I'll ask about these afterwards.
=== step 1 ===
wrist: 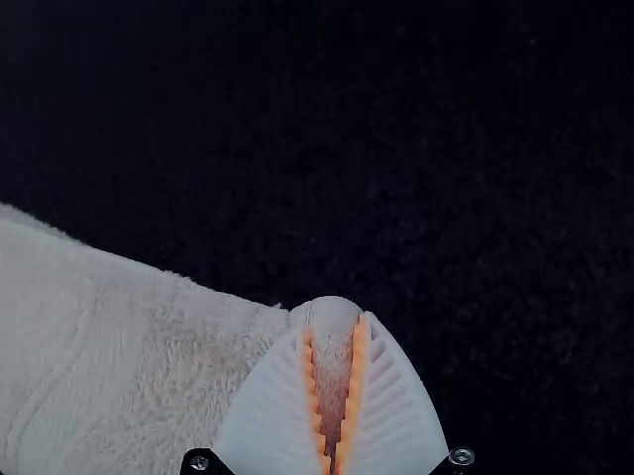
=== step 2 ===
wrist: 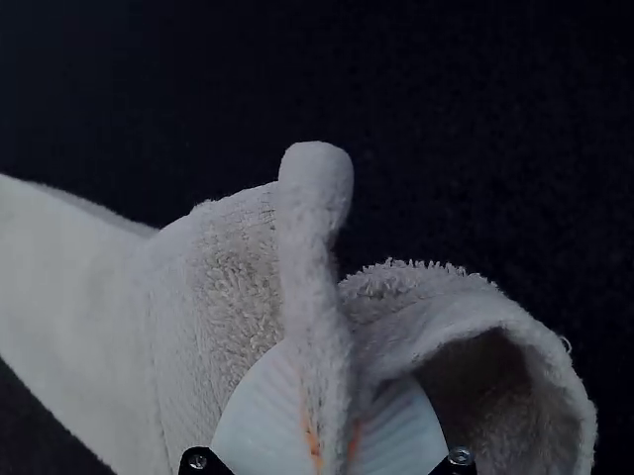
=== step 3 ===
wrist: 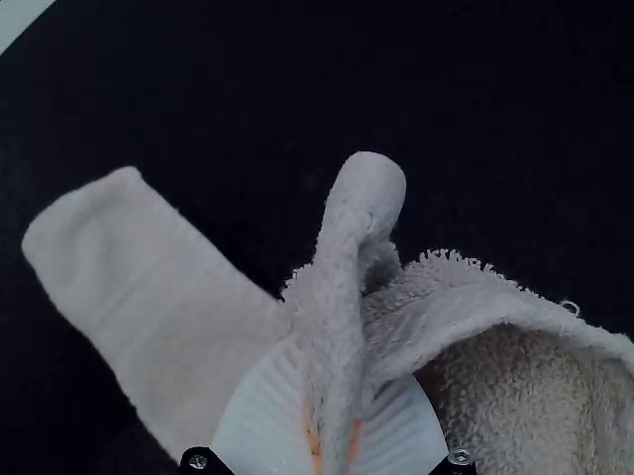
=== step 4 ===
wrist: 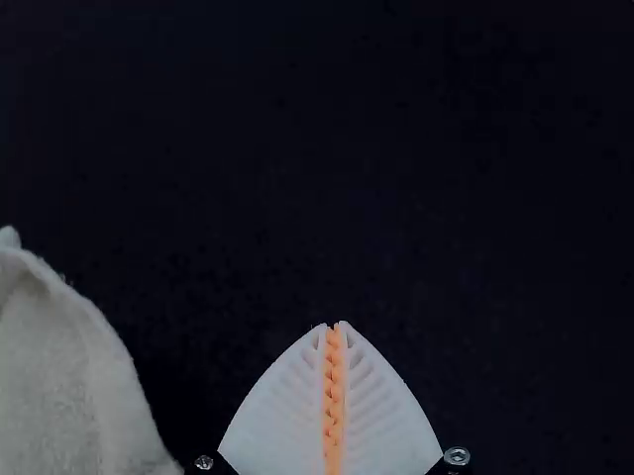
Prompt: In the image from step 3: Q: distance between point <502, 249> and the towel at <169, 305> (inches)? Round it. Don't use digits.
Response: Seven inches.

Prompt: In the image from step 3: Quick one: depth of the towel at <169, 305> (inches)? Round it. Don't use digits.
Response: Ten inches.

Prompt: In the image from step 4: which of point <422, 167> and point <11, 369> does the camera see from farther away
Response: Point <422, 167>.

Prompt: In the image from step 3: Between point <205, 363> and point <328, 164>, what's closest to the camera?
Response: Point <205, 363>.

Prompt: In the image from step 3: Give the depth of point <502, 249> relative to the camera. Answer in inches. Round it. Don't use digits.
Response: Ten inches.

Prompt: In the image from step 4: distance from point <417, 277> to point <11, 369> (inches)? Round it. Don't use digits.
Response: Seven inches.

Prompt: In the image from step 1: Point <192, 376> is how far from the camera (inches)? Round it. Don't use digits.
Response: Five inches.

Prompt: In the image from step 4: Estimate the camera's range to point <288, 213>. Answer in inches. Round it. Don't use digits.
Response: Ten inches.

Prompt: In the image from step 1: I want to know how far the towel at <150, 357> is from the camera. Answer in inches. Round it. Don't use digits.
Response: Five inches.

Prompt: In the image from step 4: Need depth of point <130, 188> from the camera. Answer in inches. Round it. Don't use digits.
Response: Ten inches.

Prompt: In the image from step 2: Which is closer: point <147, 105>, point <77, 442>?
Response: Point <77, 442>.

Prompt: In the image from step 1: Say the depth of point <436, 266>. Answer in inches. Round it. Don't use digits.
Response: Six inches.

